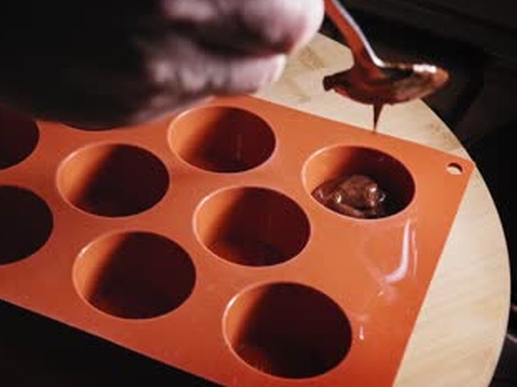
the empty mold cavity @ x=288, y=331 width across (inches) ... 2.1
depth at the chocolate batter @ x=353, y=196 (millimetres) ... 581
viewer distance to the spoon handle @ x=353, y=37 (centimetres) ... 50.5
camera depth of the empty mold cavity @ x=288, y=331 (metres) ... 0.542
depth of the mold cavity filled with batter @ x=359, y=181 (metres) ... 0.586
